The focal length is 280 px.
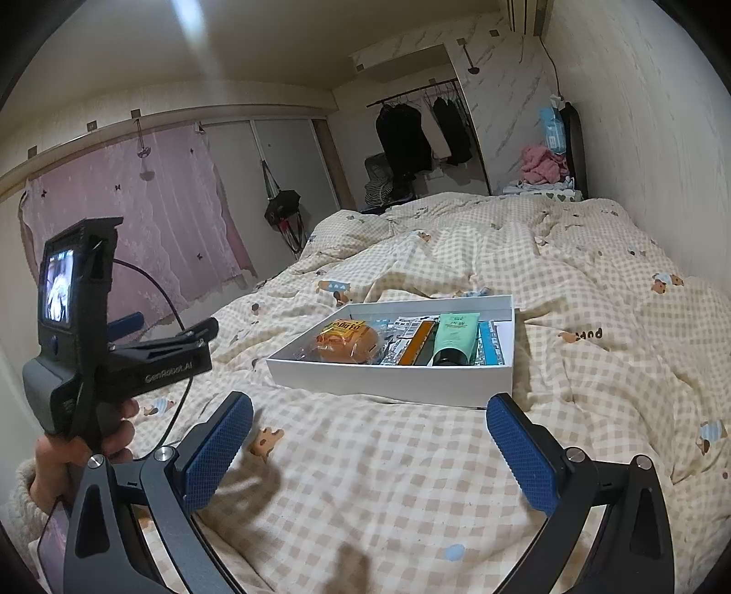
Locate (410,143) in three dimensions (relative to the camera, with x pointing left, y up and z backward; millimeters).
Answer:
(-369, 1476, -2127)

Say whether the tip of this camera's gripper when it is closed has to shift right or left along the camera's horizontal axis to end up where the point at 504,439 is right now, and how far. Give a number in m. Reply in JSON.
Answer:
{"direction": "right", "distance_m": 0.050}

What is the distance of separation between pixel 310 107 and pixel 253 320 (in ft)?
8.20

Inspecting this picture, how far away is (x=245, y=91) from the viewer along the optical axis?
149.1 cm

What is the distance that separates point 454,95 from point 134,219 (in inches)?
98.95

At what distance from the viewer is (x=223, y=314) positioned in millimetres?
648

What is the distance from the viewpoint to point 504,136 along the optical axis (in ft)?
5.19

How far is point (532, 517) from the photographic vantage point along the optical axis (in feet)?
0.33

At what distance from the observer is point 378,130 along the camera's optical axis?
6.911ft

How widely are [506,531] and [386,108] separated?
2.72 metres

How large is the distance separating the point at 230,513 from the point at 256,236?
6.800 ft

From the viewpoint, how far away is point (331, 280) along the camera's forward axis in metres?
0.54

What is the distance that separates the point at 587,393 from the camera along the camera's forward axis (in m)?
0.20

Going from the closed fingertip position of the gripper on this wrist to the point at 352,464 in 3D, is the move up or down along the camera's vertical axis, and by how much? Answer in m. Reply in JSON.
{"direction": "down", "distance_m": 0.065}

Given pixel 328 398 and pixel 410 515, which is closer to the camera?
pixel 410 515

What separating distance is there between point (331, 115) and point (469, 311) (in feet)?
10.15

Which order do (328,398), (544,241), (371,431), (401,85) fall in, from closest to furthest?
1. (371,431)
2. (328,398)
3. (544,241)
4. (401,85)

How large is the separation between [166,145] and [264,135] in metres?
0.92

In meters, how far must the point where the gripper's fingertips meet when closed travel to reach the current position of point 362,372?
0.12

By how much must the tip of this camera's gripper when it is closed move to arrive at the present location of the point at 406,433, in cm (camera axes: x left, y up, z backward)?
(-2.6, -4.9, -5.6)

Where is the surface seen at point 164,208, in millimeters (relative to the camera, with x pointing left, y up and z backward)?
(1231, 628, -1284)

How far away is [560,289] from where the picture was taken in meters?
0.31

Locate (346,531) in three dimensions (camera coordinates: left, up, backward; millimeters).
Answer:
(13, -126, -126)

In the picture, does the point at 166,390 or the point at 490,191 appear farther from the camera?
the point at 490,191

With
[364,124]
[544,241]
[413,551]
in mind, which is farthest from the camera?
[364,124]

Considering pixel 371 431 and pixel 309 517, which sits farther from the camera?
pixel 371 431

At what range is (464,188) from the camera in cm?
239.7
